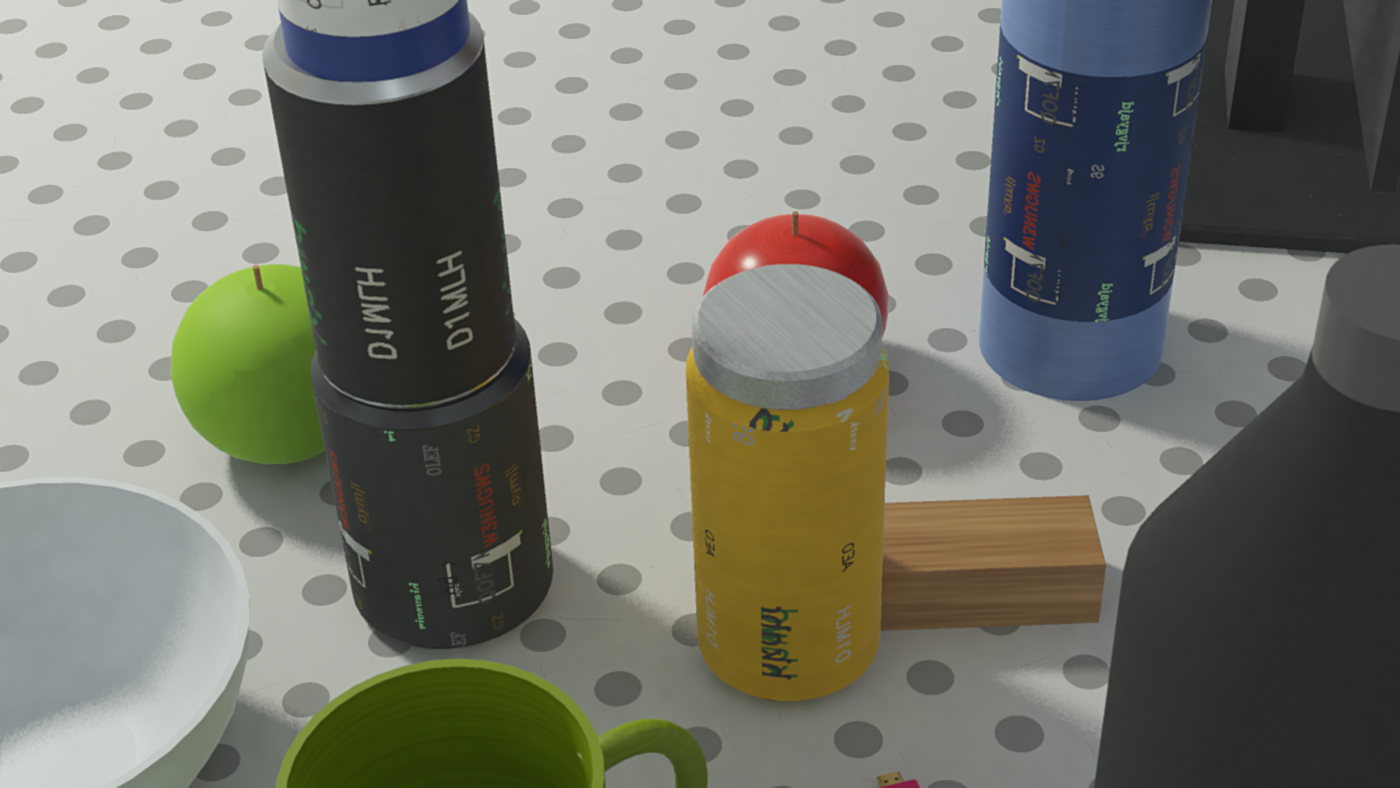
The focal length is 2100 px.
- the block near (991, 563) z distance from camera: 0.733 m.
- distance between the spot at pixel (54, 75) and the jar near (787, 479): 0.582 m.
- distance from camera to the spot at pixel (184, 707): 0.715 m.
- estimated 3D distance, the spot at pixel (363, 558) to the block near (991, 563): 0.219 m.
